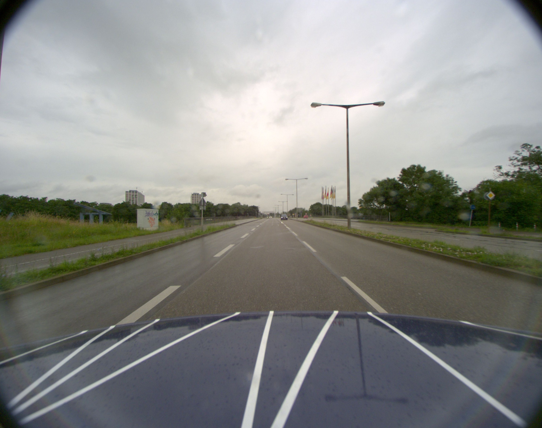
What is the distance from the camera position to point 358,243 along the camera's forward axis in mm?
9998

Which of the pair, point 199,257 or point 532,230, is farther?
point 532,230

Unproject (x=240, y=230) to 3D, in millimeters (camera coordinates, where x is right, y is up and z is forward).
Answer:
(-3541, -1570, 21138)

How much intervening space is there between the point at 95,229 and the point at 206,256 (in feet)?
36.4

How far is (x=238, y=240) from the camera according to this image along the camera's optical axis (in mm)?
12546

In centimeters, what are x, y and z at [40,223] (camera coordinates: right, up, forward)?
(-1721, -55, 1414)

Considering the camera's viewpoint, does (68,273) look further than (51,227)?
No

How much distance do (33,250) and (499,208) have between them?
39376mm

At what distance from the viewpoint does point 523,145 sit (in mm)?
31064

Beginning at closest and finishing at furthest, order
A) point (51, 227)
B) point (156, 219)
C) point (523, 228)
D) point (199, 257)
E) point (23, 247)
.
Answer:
1. point (199, 257)
2. point (23, 247)
3. point (51, 227)
4. point (156, 219)
5. point (523, 228)

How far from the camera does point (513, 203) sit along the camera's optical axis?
21.3 m

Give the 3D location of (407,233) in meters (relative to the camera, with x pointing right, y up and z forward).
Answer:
(10.85, -1.42, 15.25)

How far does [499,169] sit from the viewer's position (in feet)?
104

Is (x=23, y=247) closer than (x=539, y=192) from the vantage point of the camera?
Yes

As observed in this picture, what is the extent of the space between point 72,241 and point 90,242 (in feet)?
3.71

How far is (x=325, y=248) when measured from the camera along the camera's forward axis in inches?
351

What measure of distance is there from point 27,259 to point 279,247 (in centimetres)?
1011

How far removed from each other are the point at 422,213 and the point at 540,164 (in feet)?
58.3

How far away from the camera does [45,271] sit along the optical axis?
506 centimetres

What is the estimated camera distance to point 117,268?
6.66 meters

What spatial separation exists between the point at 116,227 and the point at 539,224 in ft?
143

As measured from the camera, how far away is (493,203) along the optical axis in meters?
21.7

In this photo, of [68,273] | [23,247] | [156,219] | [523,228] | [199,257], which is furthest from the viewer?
[523,228]
